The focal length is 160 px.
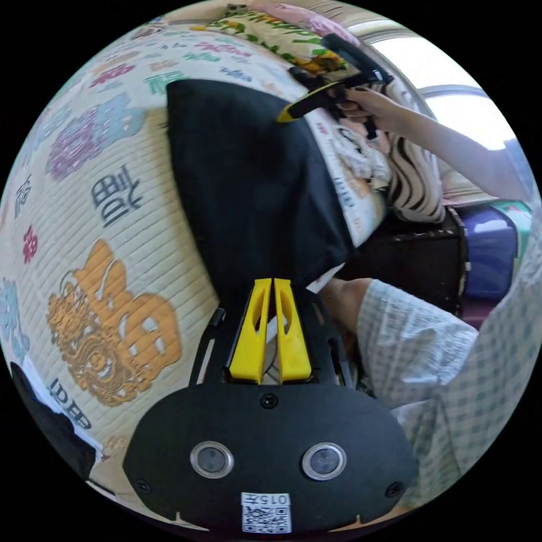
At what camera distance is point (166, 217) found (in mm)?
164

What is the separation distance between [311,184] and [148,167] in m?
0.278

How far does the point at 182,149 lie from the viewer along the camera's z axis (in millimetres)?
151

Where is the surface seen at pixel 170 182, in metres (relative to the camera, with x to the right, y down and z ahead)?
(-0.135, -0.124, 0.160)

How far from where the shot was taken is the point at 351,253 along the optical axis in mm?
358

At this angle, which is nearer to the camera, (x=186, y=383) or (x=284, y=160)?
(x=186, y=383)

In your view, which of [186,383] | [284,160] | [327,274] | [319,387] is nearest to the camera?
[319,387]

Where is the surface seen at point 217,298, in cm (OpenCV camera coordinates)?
(-7.4, 3.0, 20.4)

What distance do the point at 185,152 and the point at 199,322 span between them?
231 millimetres

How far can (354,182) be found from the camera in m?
0.424

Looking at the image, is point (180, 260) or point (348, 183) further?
point (348, 183)

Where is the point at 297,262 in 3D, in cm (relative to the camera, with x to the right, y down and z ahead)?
(4.2, -2.4, 26.5)

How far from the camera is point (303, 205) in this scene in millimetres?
270

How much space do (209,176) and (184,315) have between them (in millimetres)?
186

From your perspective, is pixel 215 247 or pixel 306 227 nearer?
pixel 215 247

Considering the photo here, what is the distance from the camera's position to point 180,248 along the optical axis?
0.582 ft

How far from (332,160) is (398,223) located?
553 millimetres

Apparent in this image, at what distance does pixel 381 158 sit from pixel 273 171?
1.888 feet

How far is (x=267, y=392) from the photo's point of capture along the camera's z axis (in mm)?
48

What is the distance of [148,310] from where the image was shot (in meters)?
0.154

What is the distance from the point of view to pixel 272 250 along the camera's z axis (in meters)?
0.240

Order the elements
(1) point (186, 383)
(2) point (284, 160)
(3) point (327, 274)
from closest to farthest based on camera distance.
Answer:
(1) point (186, 383) → (2) point (284, 160) → (3) point (327, 274)

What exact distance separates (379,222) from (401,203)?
0.451ft
